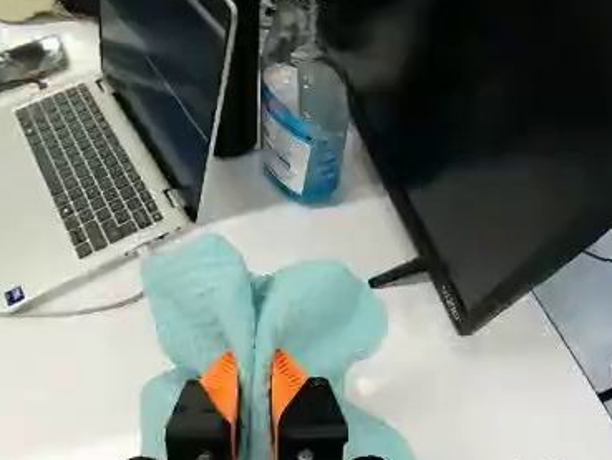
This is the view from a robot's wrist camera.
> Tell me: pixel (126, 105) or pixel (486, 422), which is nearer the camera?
pixel (486, 422)
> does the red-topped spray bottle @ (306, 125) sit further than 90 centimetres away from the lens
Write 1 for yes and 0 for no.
0
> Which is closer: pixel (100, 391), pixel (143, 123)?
pixel (100, 391)
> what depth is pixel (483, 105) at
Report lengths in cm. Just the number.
29.7
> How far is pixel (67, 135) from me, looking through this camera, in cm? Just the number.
50.5
